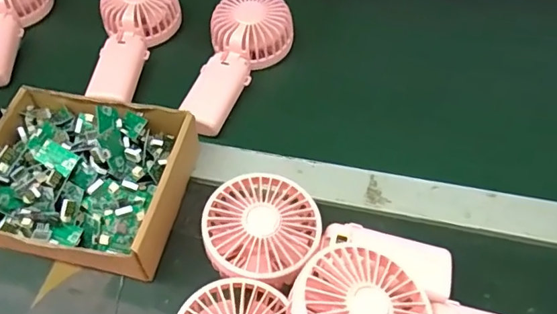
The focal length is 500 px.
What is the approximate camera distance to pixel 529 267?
15.47 inches

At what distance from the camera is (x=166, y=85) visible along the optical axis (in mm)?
546

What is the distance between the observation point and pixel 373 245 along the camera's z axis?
1.247ft

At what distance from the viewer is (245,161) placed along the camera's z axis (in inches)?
17.92

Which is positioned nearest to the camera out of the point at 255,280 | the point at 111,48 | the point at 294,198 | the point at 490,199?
the point at 255,280

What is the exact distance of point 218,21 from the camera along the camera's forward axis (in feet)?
1.739

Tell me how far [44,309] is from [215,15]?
33.5cm

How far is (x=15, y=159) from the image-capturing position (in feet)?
1.302

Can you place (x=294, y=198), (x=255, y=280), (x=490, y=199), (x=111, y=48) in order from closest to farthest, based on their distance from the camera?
(x=255, y=280) < (x=294, y=198) < (x=490, y=199) < (x=111, y=48)

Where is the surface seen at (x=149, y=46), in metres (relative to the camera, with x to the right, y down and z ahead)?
(-0.142, -0.121, 0.547)

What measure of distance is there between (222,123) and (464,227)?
0.763 feet

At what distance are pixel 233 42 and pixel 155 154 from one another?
0.168 metres

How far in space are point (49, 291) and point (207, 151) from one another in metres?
0.177

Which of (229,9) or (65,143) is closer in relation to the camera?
(65,143)

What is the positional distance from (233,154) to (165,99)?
0.419 ft

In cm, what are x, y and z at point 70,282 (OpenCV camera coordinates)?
(-16.5, 9.9, 38.4)

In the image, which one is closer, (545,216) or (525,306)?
(525,306)

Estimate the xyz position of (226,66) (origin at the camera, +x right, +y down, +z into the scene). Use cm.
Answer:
(-5.2, -9.0, 50.1)

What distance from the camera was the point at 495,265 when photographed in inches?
15.56

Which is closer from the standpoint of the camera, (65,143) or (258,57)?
(65,143)

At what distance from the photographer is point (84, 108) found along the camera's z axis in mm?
446

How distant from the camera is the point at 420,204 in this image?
1.408 ft

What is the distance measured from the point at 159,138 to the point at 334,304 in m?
0.204
